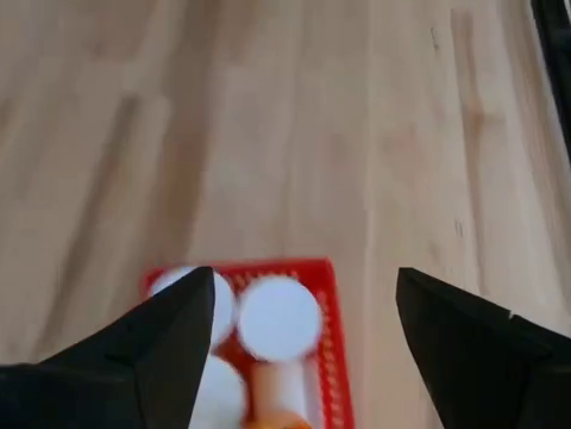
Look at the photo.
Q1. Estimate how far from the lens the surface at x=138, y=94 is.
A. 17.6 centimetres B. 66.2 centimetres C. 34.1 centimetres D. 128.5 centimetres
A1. C

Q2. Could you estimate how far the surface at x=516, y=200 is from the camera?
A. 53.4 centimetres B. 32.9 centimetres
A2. B

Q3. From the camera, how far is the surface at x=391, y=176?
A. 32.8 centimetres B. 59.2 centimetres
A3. A

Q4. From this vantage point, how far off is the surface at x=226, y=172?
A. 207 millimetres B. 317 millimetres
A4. B

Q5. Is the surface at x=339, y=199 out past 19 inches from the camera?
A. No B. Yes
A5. A

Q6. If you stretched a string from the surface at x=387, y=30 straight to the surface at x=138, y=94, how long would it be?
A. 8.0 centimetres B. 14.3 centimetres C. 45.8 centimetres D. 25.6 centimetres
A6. D

